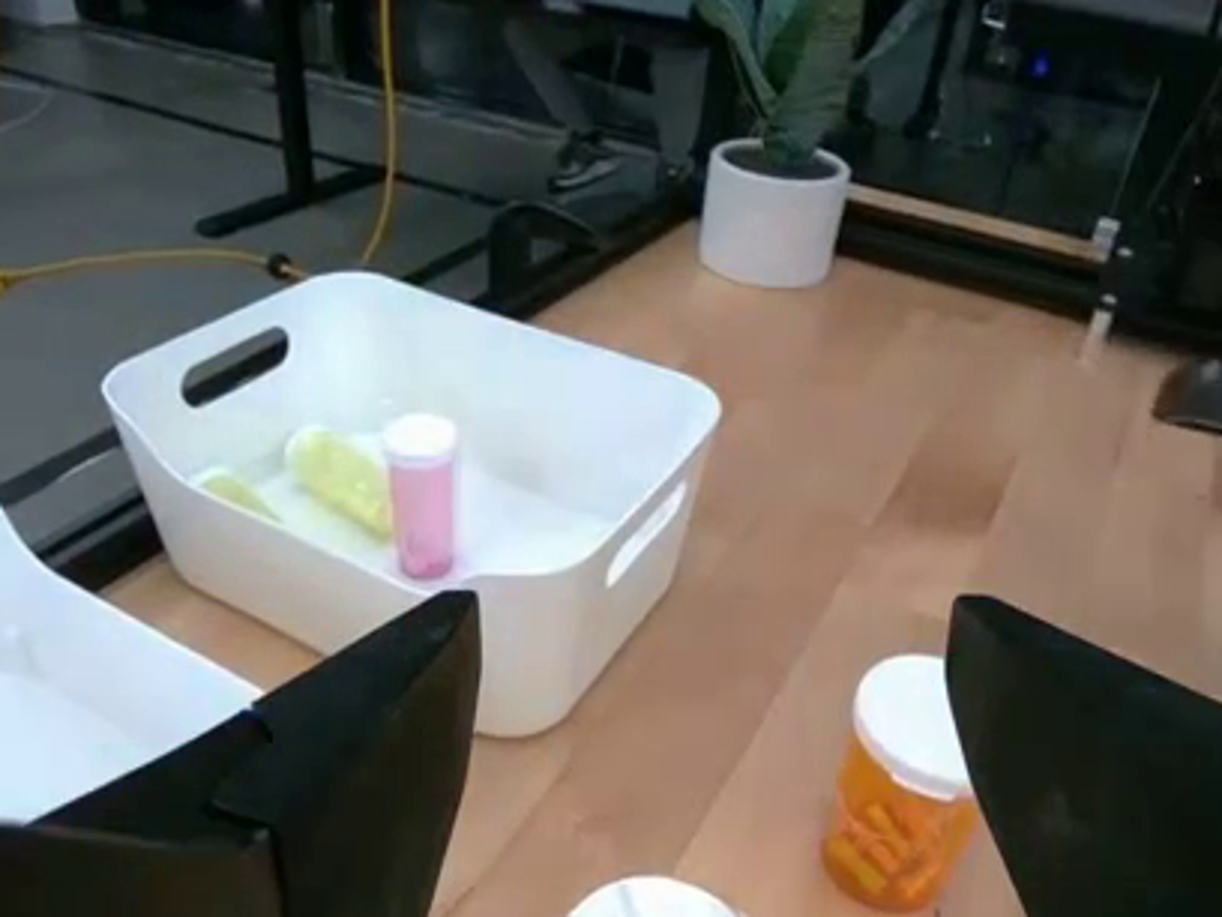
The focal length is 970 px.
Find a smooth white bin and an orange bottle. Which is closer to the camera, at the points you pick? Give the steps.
Smooth white bin: at (585, 627), depth ≈ 30.8 cm
Orange bottle: at (903, 786), depth ≈ 25.2 cm
Compare the depths: 25.2 < 30.8
Closer: orange bottle
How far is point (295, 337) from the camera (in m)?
0.41
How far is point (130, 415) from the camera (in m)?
0.35
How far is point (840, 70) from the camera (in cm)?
59.1
